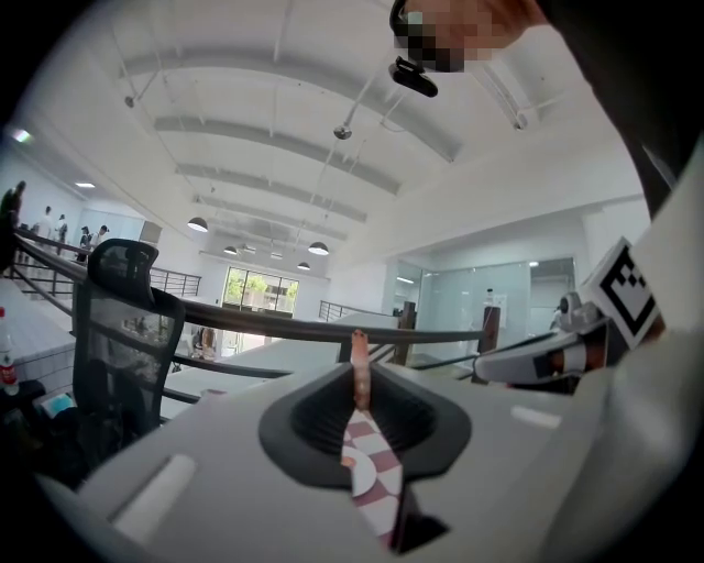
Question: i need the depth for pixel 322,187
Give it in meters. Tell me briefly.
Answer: Pixel 322,187 sits 3.613 m from the camera.

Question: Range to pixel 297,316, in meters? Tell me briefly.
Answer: From the lens, pixel 297,316 is about 5.715 m away.

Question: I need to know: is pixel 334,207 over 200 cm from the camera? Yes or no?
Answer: yes

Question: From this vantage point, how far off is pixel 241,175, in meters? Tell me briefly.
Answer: In camera coordinates, pixel 241,175 has a depth of 3.148 m.

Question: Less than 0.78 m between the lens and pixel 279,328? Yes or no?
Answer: yes

